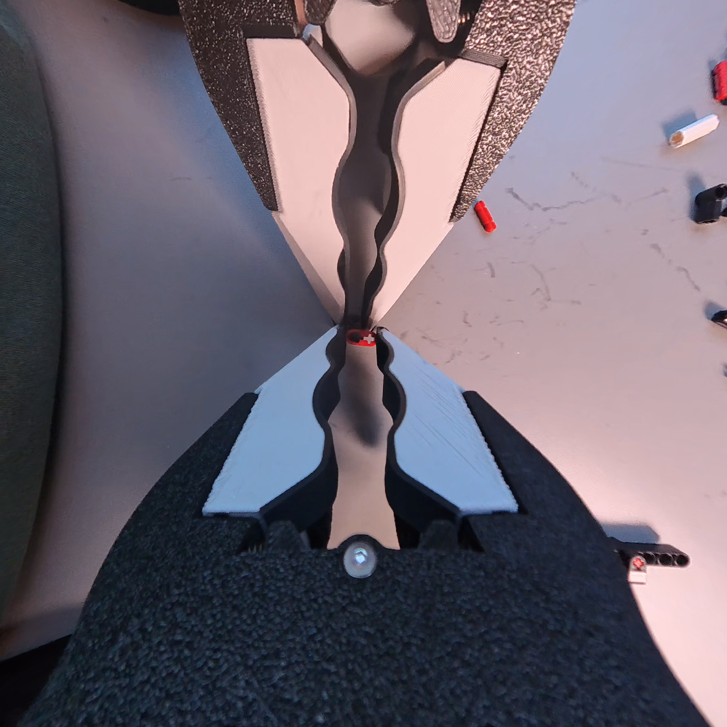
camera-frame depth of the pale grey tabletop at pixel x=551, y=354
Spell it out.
sixteen centimetres

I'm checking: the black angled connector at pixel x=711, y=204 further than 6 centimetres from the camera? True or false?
true

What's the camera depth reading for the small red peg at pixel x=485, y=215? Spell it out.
fifteen centimetres

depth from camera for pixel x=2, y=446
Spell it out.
fourteen centimetres

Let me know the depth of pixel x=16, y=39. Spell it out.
fifteen centimetres

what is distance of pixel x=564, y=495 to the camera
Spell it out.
seven centimetres

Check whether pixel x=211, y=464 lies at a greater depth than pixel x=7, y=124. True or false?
false

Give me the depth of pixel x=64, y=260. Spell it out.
sixteen centimetres

